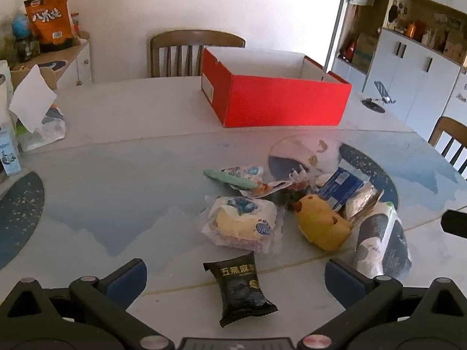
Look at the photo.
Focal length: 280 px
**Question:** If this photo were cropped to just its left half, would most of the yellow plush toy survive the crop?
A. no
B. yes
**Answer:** A.

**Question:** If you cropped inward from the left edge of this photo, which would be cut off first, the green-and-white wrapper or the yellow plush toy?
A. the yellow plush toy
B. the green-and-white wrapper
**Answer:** B.

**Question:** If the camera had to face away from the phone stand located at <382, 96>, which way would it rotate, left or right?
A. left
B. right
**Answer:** A.

